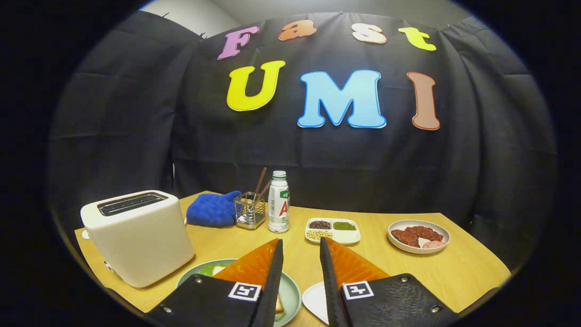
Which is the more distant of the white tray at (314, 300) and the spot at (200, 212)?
the spot at (200, 212)

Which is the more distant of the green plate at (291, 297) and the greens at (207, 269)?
the greens

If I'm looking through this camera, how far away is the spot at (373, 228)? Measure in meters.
0.478 meters

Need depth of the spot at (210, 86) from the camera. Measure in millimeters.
852 millimeters

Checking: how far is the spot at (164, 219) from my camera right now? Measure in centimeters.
23.2 centimeters

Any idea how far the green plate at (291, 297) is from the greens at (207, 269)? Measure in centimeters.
16.4 centimeters

